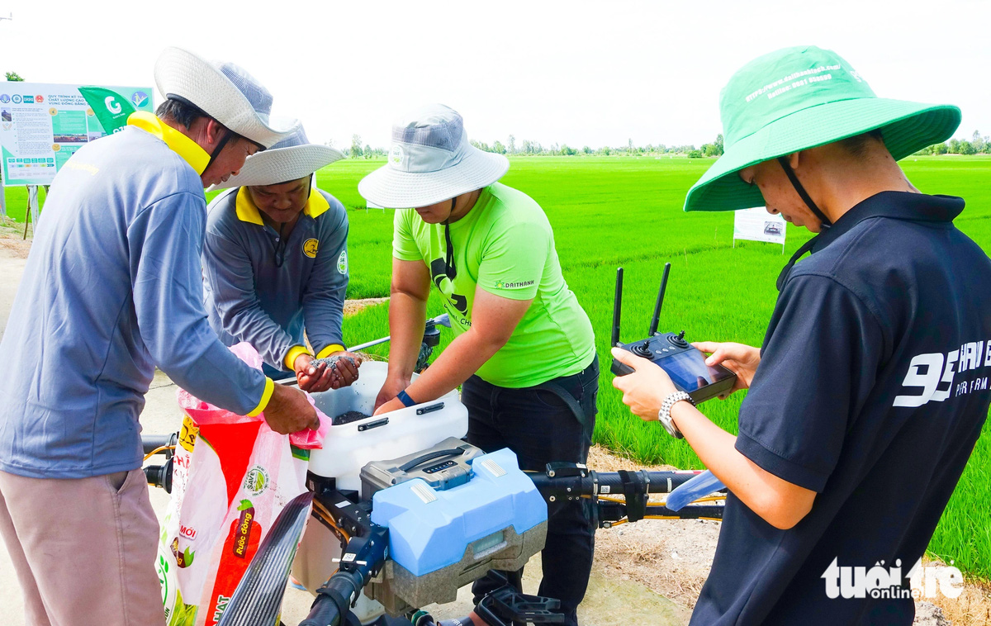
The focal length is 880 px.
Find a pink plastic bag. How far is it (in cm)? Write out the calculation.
Location: (228, 417)
Edges: (180, 389), (327, 431)
Apparent size = √((327 - 180)² + (431 - 389)²) = 153 px
Real size ≈ 30.5 cm
Distance = focal length · real size / apparent size = 880 · 30.5 / 153 = 175.4 cm
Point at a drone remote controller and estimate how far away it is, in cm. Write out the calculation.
Location: (670, 353)
Edges: (614, 301), (718, 394)
Apparent size = √((718 - 614)² + (394 - 301)²) = 140 px
Real size ≈ 25.8 cm
Distance = focal length · real size / apparent size = 880 · 25.8 / 140 = 162.2 cm
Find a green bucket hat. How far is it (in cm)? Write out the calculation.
Location: (806, 119)
Edges: (689, 190), (958, 109)
Apparent size = √((958 - 689)² + (190 - 109)²) = 281 px
Real size ≈ 42.1 cm
Distance = focal length · real size / apparent size = 880 · 42.1 / 281 = 131.8 cm
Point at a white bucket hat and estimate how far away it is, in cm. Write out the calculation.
Location: (431, 162)
Edges: (357, 185), (502, 155)
Apparent size = √((502 - 357)² + (185 - 155)²) = 148 px
Real size ≈ 33.5 cm
Distance = focal length · real size / apparent size = 880 · 33.5 / 148 = 199.2 cm
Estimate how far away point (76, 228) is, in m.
1.59
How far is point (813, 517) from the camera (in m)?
1.28
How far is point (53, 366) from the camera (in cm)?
160.5
